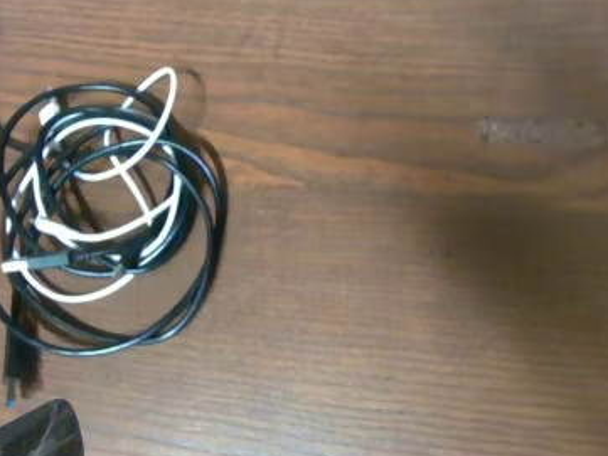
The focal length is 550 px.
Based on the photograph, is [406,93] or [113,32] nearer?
[406,93]

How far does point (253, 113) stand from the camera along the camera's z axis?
0.34 m

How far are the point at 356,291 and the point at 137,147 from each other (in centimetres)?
15.0

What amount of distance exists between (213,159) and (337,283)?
0.11 m

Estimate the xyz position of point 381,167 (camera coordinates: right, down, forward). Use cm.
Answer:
(4.5, -3.5, 31.5)

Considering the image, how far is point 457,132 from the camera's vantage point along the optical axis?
0.31 m

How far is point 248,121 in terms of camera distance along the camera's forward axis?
1.100 ft

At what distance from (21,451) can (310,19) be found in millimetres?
318

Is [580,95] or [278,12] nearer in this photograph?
[580,95]

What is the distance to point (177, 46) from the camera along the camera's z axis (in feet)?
1.18

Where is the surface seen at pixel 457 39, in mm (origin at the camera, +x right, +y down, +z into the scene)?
(94, -115, 332)

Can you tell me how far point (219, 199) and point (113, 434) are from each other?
5.49 inches

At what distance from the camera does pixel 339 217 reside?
31.0 centimetres

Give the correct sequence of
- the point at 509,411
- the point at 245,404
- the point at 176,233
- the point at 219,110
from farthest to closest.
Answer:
the point at 219,110, the point at 176,233, the point at 245,404, the point at 509,411

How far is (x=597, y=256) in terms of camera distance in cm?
28.3

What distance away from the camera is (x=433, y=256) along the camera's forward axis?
11.63 inches

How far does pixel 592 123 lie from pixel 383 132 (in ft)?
0.39

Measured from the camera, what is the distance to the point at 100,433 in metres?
0.29

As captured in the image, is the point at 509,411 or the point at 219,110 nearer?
the point at 509,411

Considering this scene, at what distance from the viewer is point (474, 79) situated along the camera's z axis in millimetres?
323

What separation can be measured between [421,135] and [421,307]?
101 mm

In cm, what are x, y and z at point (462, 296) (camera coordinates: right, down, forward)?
(8.5, 3.7, 28.7)

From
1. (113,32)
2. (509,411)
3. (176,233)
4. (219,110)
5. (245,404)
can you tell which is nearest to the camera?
(509,411)
